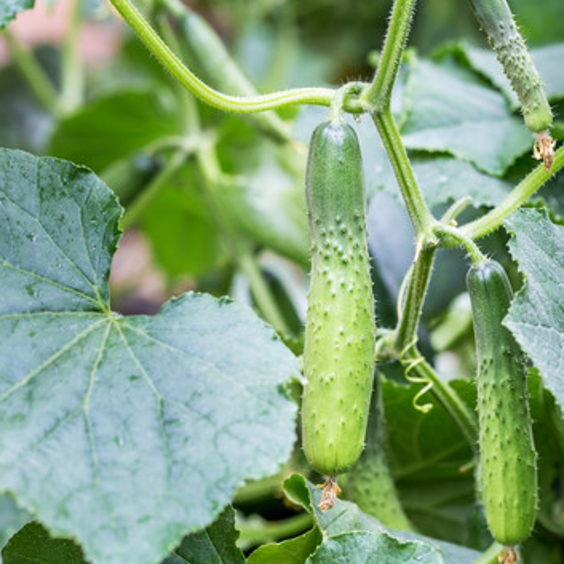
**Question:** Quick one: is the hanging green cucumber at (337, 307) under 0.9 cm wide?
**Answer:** no

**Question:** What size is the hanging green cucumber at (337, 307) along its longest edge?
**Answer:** around 11.9 cm

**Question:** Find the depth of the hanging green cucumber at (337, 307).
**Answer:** Somewhere near 46.0 cm.

